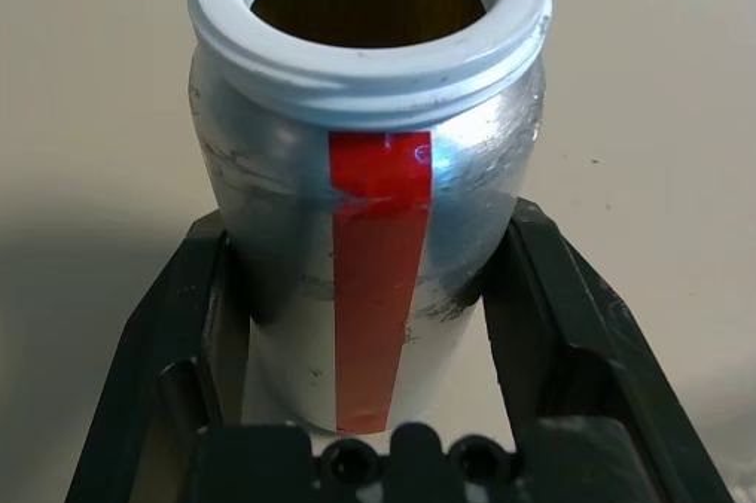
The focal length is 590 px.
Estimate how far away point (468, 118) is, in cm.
7.0
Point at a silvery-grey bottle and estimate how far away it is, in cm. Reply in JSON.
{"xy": [371, 18], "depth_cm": 9.6}
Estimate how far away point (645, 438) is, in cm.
6.6
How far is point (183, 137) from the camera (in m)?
0.19
